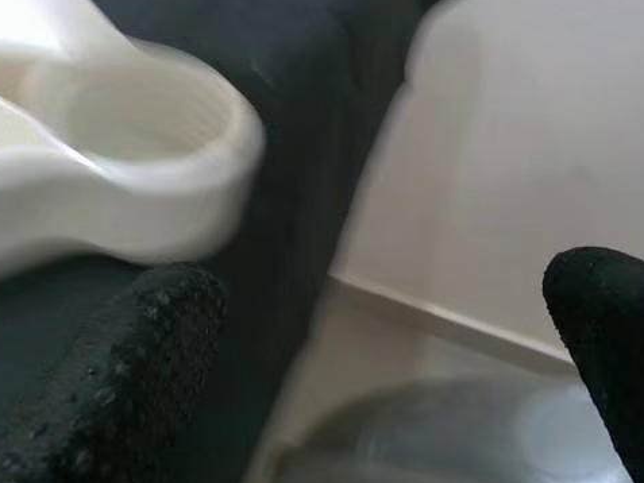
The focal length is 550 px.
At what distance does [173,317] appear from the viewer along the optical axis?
81 mm

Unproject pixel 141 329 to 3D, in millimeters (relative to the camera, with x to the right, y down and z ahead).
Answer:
(-24, 12, 74)

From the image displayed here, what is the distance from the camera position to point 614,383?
0.078m

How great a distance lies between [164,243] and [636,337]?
0.456ft

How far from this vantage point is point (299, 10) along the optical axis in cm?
30.8

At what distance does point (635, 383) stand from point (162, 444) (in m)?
0.064

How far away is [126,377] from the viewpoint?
0.219 feet

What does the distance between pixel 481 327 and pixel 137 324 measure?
0.901m

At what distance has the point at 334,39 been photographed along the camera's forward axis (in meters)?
0.299

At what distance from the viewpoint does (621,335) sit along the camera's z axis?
0.077 metres

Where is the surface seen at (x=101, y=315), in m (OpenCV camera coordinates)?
(-0.030, 0.010, 0.078)

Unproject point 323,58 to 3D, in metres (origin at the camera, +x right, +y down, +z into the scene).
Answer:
(0.001, -0.094, 0.283)

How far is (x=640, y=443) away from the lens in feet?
0.237

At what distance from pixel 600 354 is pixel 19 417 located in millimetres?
78

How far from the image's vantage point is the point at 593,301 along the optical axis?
0.085 meters

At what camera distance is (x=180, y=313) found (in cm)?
8.3

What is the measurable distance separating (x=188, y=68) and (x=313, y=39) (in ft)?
0.391
